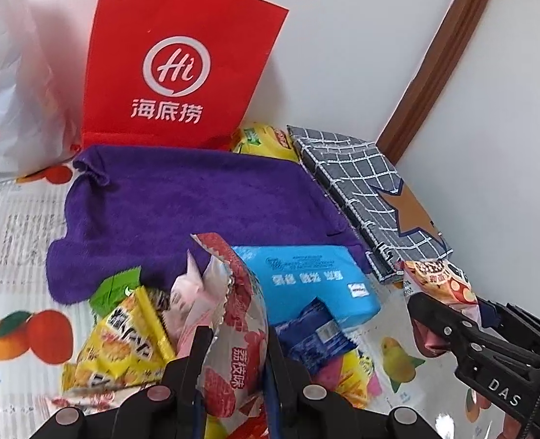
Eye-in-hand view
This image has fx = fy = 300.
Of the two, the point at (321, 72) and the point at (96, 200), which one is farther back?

the point at (321, 72)

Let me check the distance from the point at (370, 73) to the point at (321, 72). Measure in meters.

around 0.134 meters

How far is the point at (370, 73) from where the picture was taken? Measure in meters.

around 0.592 meters

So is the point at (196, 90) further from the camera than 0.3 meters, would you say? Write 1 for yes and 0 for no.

1

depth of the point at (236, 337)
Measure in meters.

around 0.089 meters

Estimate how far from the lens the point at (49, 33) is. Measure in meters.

around 0.280 meters

